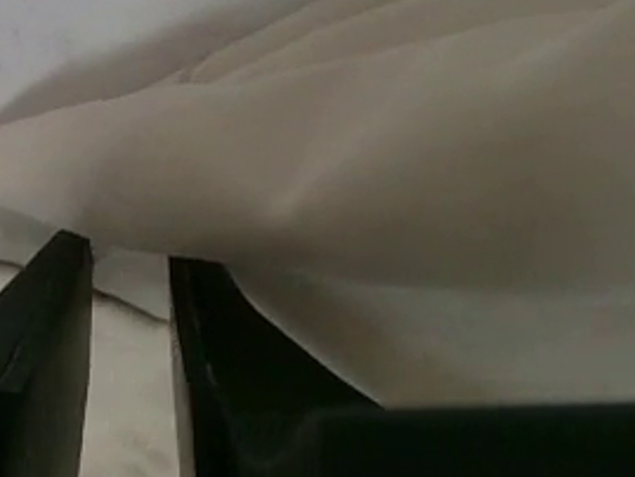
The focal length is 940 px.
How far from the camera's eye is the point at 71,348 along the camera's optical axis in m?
0.11

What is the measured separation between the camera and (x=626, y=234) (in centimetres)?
10.7

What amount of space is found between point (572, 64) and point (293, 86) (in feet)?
0.12

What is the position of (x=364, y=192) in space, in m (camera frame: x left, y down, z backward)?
(-0.005, -0.006, -0.117)

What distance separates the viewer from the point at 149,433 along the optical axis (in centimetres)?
19.1

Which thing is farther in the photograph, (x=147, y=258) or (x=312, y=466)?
(x=147, y=258)

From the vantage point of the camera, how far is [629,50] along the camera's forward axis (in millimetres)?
99

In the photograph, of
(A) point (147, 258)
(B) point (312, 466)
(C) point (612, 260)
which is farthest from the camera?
(A) point (147, 258)

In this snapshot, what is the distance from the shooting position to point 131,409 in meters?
0.19

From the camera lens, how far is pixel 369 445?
0.03 m

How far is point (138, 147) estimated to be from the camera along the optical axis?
135mm

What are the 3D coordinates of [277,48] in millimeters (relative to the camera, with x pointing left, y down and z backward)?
(6, -26, -128)

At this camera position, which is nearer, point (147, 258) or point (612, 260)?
point (612, 260)

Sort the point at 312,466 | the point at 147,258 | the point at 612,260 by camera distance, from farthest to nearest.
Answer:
the point at 147,258 → the point at 612,260 → the point at 312,466

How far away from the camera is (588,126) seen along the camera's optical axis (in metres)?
0.10

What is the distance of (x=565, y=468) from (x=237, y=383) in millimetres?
53

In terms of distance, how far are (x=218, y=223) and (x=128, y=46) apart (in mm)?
36

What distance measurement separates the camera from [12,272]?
182 millimetres

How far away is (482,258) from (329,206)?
0.02 metres

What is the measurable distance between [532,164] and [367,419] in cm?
7.7

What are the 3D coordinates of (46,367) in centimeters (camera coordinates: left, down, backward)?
(2.7, 1.3, -9.1)
